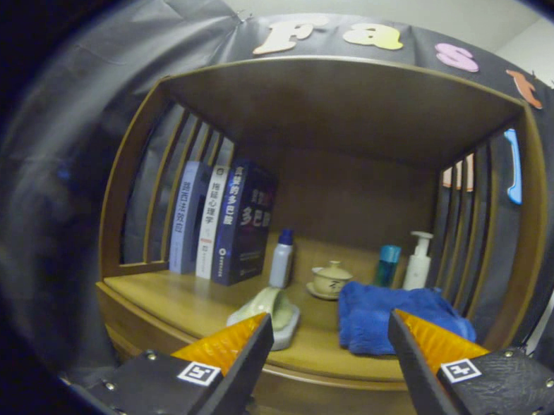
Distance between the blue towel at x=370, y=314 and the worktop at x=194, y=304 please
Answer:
9.8 in
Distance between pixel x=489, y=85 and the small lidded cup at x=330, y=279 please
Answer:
37.0 in
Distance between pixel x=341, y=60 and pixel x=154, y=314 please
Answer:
16.5 in
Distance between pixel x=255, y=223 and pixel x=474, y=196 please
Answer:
16.9 in
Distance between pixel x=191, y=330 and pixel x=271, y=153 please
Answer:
20.1 in
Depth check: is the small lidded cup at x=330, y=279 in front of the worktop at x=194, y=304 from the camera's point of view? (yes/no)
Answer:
no
